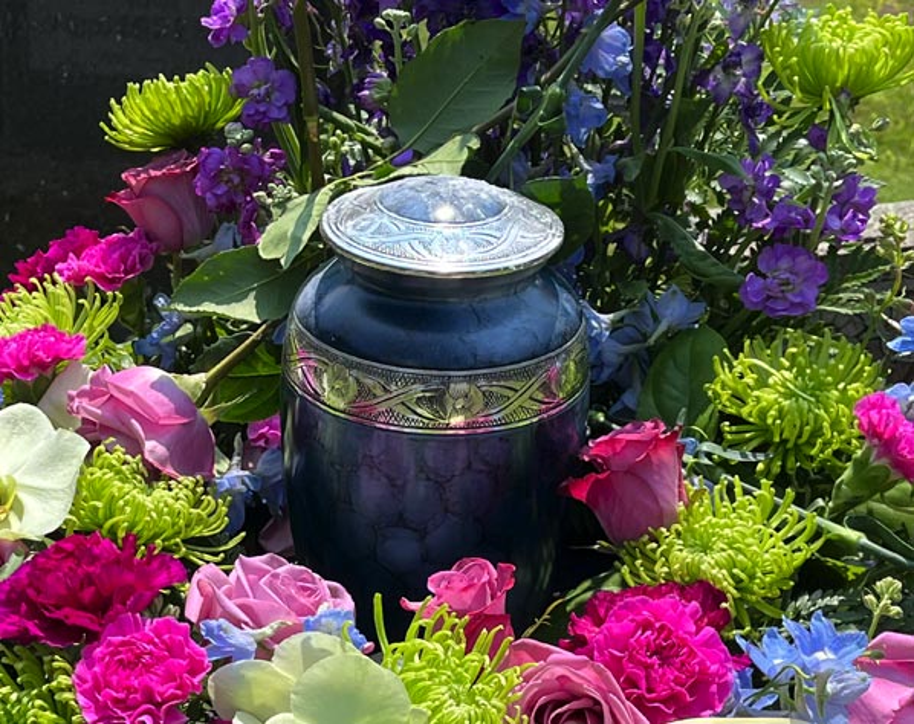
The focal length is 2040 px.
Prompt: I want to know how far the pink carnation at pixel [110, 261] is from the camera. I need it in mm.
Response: Maybe 1285 mm.

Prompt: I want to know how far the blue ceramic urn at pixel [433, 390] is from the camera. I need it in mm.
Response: Maybe 1029 mm.

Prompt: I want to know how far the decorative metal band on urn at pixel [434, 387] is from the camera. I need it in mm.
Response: Maybe 1029 mm.

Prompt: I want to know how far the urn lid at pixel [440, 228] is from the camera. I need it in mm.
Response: Maybe 1042 mm.

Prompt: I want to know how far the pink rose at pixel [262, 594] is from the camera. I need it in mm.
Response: Maybe 985 mm.

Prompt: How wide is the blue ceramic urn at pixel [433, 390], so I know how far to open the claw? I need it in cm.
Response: I'd put it at 15.5 cm.

